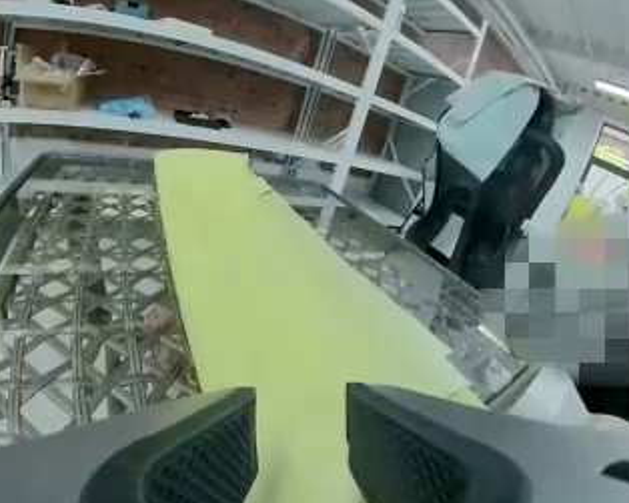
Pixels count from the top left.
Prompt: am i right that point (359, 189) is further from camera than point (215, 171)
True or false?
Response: True

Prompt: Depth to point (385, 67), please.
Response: It's roughly 2.35 meters from the lens.

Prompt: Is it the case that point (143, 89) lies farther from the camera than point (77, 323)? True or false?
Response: True

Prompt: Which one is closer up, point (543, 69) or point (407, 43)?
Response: That's point (407, 43).

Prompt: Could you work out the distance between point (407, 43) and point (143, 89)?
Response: About 1.66 meters.

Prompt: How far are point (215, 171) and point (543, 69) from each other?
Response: It's about 4.80 meters.

